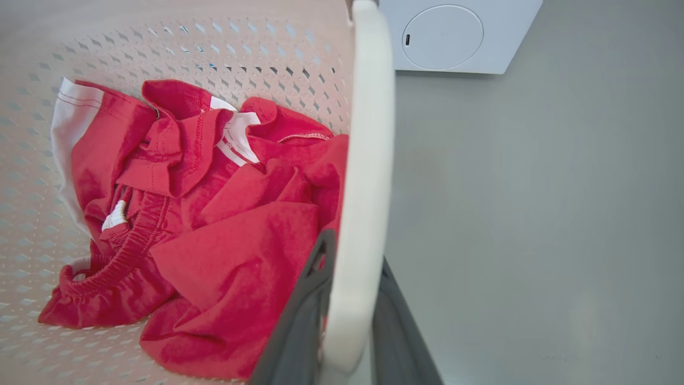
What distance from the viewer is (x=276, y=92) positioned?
7.28 inches

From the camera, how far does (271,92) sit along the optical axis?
18.5 centimetres

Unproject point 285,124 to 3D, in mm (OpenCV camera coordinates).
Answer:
(-41, -64, 190)

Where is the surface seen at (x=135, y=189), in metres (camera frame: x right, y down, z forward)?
(-0.151, -0.019, 0.192)

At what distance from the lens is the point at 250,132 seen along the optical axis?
0.19 meters

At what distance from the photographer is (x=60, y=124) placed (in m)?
0.19

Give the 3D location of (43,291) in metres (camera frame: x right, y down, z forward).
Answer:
(-0.212, 0.054, 0.180)

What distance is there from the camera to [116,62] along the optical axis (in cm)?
17.8

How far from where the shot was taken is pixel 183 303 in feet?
0.61

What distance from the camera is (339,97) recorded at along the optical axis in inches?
6.51

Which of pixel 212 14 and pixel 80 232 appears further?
pixel 80 232

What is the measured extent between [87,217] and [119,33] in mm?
136

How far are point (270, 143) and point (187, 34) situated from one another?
76mm

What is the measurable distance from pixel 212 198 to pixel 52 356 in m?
0.14

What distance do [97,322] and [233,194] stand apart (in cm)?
13.1

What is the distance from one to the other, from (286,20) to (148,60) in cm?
10.9

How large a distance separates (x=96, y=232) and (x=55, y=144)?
0.07 meters

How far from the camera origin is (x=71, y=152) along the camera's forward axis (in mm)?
200

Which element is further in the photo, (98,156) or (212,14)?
(98,156)

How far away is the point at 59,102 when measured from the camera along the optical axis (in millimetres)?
183
